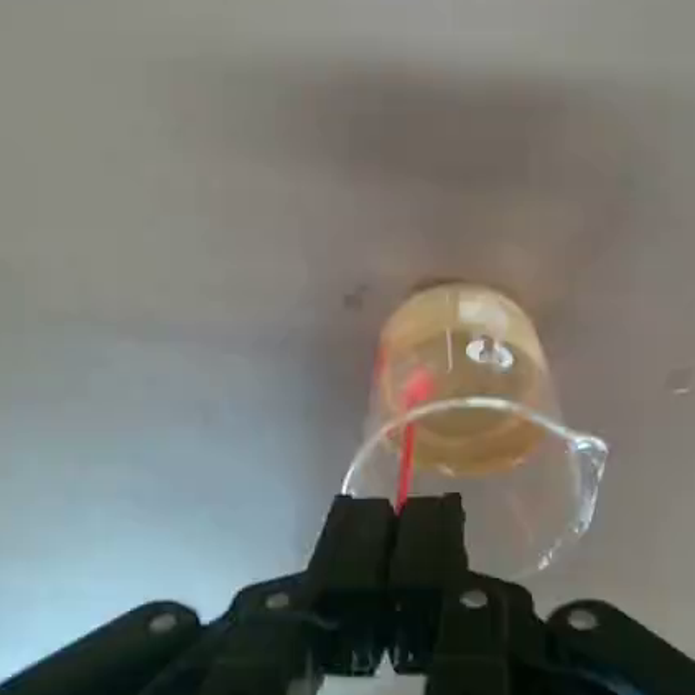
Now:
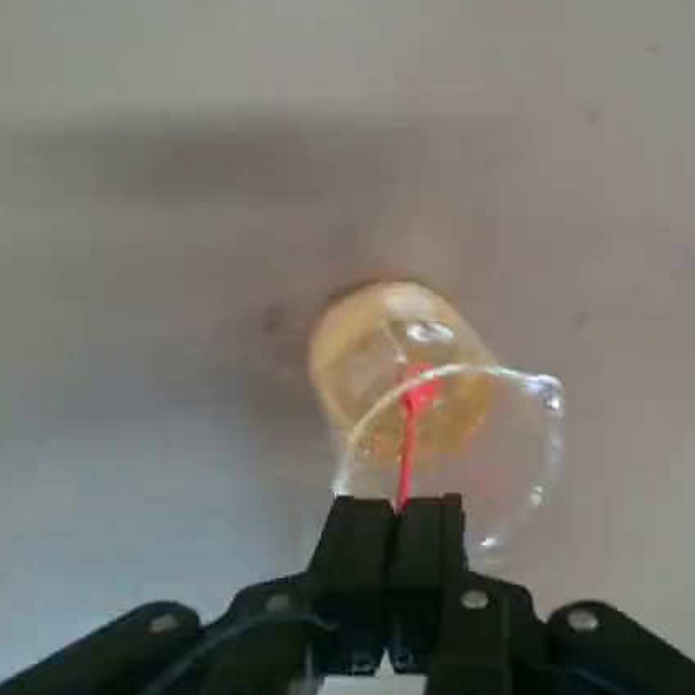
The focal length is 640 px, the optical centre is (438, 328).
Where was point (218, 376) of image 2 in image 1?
[292, 334]
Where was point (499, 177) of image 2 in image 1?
[625, 208]
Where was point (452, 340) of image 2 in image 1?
[509, 368]
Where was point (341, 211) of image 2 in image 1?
[448, 205]
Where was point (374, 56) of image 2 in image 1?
[519, 54]
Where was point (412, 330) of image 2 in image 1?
[473, 344]
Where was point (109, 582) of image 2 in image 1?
[156, 490]
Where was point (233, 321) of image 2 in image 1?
[317, 287]
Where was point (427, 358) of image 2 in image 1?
[474, 380]
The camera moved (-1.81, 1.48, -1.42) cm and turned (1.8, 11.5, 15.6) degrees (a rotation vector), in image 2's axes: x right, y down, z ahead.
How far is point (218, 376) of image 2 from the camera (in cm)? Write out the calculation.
In image 1: (292, 334)
Lens distortion: small
With the camera's turn undone = (292, 334) rotated by (-1.8, -11.5, -15.6) degrees = (160, 415)
Parallax in x = 160 − 218 = -58 px
Pixels from centre = 160 − 438 = -278 px
Depth = (focal length × move right − pixels from centre × move ahead) / parallax = (640 × (-1.81) − (-278) × (-1.42)) / (-58) = (-1158.4 − 394.76) / (-58) = -1553.16 / (-58) = 26.8 cm
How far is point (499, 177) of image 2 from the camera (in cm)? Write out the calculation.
In image 1: (625, 208)
Lens distortion: small
With the camera's turn undone = (625, 208) rotated by (-1.8, -11.5, -15.6) degrees = (458, 205)
Parallax in x = 458 − 499 = -41 px
Pixels from centre = 458 − 438 = 20 px
Depth = (focal length × move right − pixels from centre × move ahead) / parallax = (640 × (-1.81) − 20 × (-1.42)) / (-41) = (-1158.4 − (-28.4)) / (-41) = -1130 / (-41) = 27.6 cm
